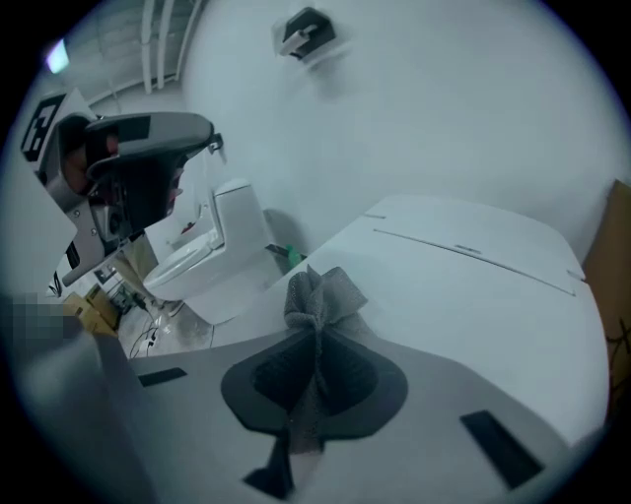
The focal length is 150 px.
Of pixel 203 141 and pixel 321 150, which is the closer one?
pixel 203 141

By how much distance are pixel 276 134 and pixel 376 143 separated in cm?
50.7

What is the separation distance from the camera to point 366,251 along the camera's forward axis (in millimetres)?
198

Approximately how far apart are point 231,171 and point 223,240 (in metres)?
0.954

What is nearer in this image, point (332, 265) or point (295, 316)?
point (295, 316)

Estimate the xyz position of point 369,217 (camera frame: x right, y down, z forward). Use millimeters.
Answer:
(104, -68, 277)

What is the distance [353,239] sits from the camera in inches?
9.03

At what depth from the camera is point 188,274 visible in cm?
57.0

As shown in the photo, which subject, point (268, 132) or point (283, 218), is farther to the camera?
point (283, 218)

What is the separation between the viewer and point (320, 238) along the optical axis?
32.10 inches

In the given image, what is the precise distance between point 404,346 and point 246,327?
0.151 m

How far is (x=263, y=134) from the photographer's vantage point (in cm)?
65.9

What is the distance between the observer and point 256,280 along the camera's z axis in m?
0.847

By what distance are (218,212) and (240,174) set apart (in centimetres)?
72.6

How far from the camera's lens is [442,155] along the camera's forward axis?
10.43 inches

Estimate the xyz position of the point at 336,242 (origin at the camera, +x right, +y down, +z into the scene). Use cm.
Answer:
(3.3, -1.4, 23.5)

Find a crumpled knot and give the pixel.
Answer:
[318,292]

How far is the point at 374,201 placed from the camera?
0.486 metres
